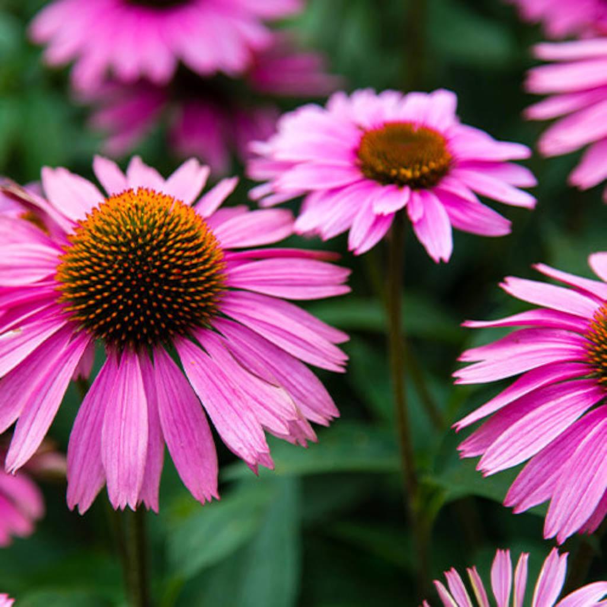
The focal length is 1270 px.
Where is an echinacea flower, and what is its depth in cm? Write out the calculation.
Pixel: (389, 170)
Opposite edges: (251, 160), (533, 182)
Span in pixels = sqrt((533 - 251)^2 + (182 - 160)^2) = 283 px
Actual span: about 7.9 cm
Depth = focal length * actual span / span in pixels = 1270 * 7.9 / 283 = 35.5 cm
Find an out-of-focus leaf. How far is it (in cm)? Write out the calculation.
Pixel: (332, 453)
Opposite edges: (223, 470), (396, 445)
Span in pixels = sqrt((396 - 223)^2 + (470 - 445)^2) = 175 px
Actual span: about 5.4 cm
Depth = focal length * actual span / span in pixels = 1270 * 5.4 / 175 = 39.2 cm
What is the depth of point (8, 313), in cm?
32.3
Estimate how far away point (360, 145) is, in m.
0.362
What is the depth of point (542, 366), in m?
0.309
